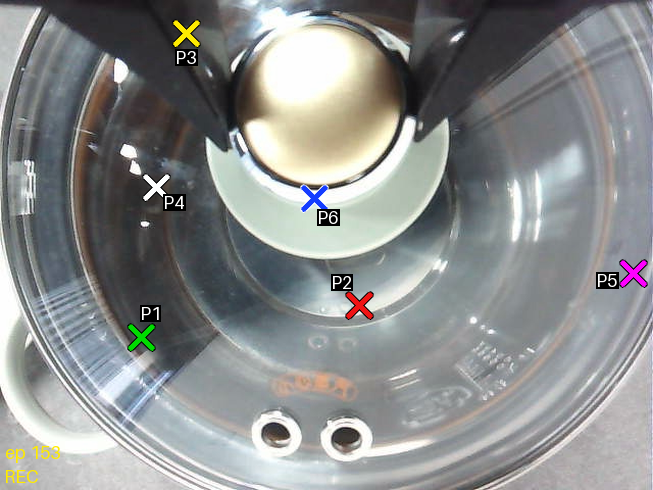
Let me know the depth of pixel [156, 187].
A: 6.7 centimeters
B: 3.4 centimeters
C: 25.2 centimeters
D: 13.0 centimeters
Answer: C
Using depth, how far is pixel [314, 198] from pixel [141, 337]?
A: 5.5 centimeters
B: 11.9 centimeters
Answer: B
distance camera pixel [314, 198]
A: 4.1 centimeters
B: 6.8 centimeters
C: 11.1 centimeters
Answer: C
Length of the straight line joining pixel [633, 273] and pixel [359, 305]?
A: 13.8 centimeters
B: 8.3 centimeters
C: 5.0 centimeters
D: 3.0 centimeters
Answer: A
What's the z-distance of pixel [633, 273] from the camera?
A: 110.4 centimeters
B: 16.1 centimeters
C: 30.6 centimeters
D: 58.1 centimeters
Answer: B
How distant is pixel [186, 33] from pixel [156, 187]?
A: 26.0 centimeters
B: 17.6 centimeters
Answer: B
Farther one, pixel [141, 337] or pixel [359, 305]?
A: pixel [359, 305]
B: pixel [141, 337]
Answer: A
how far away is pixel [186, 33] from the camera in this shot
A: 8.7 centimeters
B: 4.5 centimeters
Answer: A
